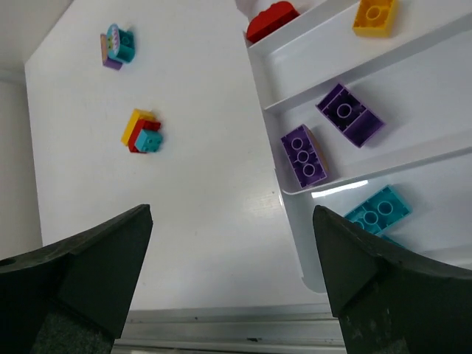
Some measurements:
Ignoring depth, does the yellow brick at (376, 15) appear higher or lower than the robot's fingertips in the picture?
Higher.

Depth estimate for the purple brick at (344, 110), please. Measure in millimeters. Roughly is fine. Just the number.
273

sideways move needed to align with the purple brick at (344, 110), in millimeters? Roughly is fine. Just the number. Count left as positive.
-102

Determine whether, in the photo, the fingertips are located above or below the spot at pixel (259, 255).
Above.

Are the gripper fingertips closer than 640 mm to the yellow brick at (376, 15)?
Yep.

